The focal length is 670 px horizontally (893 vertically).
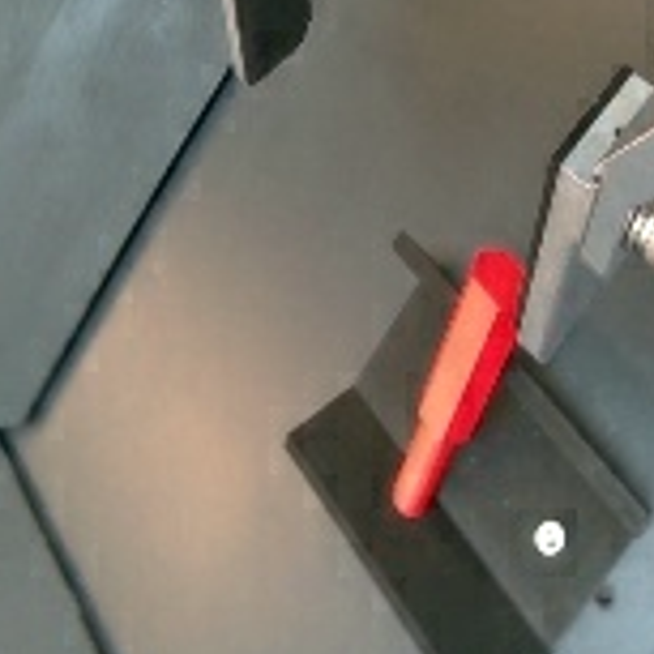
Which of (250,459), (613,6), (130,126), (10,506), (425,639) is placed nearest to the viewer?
(425,639)

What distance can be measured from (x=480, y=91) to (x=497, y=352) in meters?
0.125

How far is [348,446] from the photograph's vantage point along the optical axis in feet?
0.959

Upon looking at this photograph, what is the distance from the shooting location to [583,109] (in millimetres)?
284

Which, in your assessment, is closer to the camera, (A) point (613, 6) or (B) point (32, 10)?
(A) point (613, 6)

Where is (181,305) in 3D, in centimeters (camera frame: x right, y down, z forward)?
(-7.9, -0.9, 36.9)

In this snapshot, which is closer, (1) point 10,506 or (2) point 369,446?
(2) point 369,446

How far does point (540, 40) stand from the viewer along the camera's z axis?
11.65 inches

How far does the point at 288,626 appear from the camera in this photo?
32.0 cm

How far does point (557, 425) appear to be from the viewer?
0.754 ft

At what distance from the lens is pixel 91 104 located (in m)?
0.361

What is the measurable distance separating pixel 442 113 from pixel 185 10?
14.5 cm

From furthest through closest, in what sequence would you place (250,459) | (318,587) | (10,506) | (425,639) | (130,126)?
1. (10,506)
2. (130,126)
3. (250,459)
4. (318,587)
5. (425,639)

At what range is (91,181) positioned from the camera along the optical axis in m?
0.372

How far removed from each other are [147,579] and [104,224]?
148 mm

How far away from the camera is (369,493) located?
0.924 feet

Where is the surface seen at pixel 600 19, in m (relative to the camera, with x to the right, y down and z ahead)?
(0.121, -0.102, 0.285)

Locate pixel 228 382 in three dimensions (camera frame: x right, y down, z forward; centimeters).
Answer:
(-5.1, 2.2, 35.1)

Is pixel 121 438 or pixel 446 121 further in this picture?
pixel 121 438

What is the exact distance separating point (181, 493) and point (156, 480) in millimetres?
18

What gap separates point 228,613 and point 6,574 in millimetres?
132

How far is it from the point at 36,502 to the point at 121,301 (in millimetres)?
104

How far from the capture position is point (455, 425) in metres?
0.240
